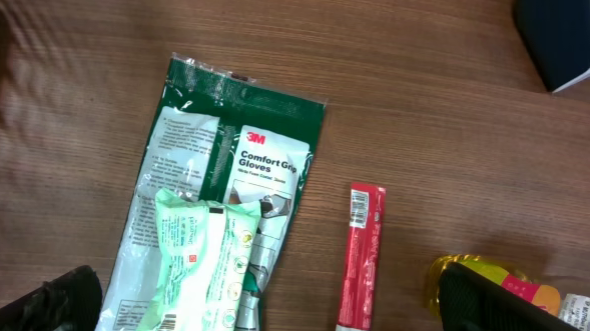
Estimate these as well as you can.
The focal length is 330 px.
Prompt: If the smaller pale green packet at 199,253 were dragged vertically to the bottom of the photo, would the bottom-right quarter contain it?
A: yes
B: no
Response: B

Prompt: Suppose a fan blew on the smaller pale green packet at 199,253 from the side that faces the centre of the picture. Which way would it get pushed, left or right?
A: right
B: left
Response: B

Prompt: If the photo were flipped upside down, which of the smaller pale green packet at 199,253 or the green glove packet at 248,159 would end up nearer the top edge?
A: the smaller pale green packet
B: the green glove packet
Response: A

